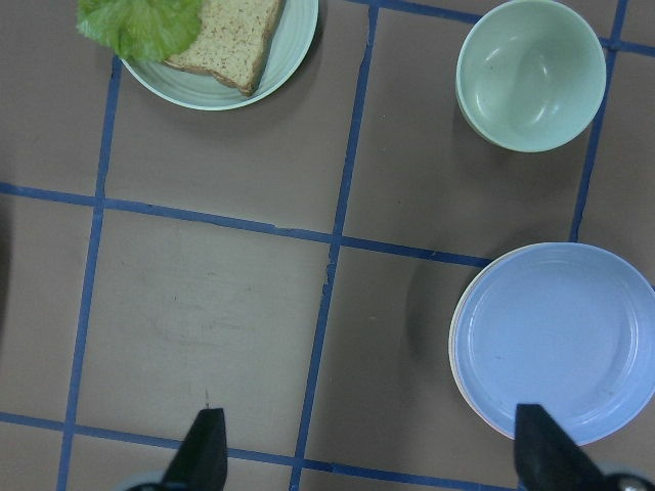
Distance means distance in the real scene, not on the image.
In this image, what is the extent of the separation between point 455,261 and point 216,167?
26.4 cm

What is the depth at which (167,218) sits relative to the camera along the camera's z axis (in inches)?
18.99

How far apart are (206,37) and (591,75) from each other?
35.9 centimetres

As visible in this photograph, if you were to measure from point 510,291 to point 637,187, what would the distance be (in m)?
0.17

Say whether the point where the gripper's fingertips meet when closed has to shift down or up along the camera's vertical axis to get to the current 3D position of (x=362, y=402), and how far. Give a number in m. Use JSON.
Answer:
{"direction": "down", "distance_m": 0.106}

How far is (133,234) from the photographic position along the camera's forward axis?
0.48 metres

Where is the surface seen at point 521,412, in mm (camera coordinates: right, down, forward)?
(57, 49, 142)

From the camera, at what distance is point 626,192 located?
0.49 meters

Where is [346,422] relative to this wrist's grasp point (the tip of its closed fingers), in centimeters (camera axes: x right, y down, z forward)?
(0.5, 12.8, 34.2)

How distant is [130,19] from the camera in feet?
1.42

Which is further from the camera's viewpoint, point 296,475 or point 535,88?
point 296,475

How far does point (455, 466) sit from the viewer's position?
1.666 feet

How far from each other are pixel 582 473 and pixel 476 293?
1.210ft

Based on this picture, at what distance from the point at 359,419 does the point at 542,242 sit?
25.9 cm

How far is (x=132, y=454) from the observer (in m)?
0.50

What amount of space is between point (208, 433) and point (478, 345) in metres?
0.41

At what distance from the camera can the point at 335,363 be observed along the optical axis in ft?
1.63

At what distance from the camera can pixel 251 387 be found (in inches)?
19.56

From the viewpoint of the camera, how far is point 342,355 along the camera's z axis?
497 mm

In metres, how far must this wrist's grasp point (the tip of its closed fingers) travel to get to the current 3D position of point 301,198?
0.34

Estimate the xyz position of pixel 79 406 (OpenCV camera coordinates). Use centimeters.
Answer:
(-26.2, 16.6, 49.5)

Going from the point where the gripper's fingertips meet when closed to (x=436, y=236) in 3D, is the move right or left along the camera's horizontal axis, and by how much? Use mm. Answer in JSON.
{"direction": "right", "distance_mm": 97}

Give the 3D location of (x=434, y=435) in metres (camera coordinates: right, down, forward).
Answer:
(0.111, 0.200, 0.505)
